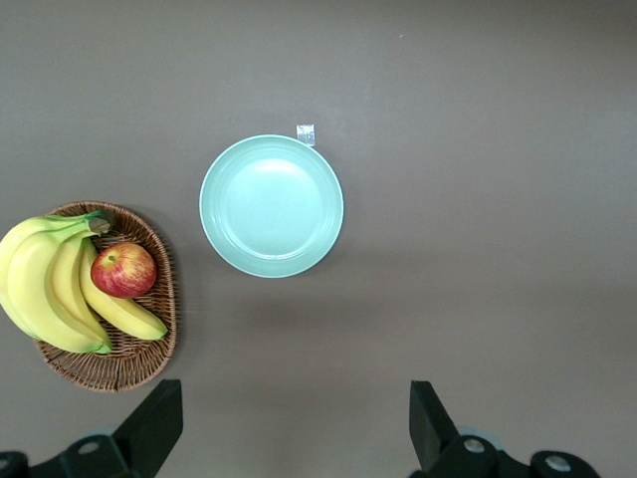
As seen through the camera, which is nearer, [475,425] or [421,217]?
[421,217]

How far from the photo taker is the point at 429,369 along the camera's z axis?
0.607 meters

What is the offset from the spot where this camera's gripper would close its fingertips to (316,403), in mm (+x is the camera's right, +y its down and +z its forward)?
(1, 193, 448)

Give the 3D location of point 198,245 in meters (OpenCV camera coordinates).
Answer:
(-0.181, 0.003, 0.567)

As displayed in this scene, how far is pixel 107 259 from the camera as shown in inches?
19.76

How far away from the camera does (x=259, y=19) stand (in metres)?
0.521

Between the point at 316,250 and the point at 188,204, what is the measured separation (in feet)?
0.642

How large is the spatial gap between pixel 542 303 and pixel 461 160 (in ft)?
0.847

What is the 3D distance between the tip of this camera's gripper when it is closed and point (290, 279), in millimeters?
416

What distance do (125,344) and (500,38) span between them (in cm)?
70.1

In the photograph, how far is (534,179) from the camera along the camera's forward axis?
563mm

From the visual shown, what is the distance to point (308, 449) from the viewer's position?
2.053 ft

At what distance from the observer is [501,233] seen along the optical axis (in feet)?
1.886

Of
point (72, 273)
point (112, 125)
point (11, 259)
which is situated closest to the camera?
point (11, 259)

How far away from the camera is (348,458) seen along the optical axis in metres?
0.630

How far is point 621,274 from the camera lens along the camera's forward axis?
59.1 centimetres

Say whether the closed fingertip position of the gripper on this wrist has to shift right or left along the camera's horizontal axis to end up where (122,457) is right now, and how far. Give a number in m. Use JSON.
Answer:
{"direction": "left", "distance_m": 0.045}

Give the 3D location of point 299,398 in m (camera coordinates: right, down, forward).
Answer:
(-0.036, 0.247, 0.610)

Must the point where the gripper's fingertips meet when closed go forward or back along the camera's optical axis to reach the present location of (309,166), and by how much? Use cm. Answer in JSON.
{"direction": "forward", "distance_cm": 37.8}

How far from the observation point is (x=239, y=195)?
1.800 ft

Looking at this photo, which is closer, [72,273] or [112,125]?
[72,273]

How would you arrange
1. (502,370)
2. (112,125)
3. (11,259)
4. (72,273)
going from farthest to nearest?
(502,370)
(112,125)
(72,273)
(11,259)

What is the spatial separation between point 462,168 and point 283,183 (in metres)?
0.260

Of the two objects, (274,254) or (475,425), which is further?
(475,425)

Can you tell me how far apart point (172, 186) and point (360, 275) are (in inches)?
11.92

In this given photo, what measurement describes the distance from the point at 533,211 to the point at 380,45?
0.328 metres

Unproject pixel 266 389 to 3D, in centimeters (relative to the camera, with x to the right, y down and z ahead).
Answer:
(-8.7, 23.1, 60.6)
